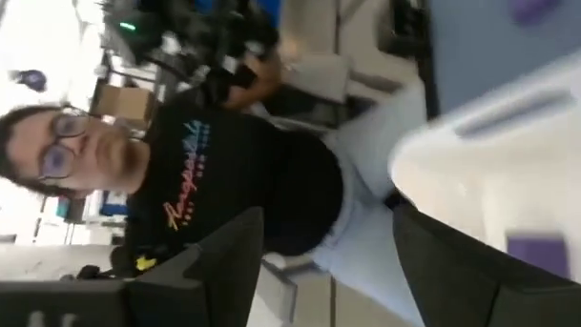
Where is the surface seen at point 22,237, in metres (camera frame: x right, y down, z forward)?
(-2.035, 0.565, 2.353)

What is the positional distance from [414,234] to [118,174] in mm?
483

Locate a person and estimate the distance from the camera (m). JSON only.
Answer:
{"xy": [230, 184], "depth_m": 0.505}

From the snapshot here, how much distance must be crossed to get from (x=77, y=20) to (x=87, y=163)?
314.2cm

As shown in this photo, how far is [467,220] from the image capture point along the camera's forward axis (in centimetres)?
22.2

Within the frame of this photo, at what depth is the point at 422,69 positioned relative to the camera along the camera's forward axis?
30.5 centimetres

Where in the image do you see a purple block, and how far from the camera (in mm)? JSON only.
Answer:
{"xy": [539, 250], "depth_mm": 181}

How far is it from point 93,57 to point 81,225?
151.0cm

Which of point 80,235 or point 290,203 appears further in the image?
point 80,235

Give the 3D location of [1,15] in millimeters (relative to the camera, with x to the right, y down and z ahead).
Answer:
(-2421, -1238, 2625)

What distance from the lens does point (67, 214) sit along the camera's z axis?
2352 millimetres

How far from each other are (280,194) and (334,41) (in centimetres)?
146.5

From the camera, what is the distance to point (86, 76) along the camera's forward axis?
9.109 feet

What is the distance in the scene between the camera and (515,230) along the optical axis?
196 mm

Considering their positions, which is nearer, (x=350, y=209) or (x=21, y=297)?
(x=21, y=297)

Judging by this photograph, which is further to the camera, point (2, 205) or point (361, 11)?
point (2, 205)

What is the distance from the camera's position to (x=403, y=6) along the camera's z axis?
29.5 centimetres

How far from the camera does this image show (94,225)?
2.459 meters

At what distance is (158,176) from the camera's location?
49.3 centimetres
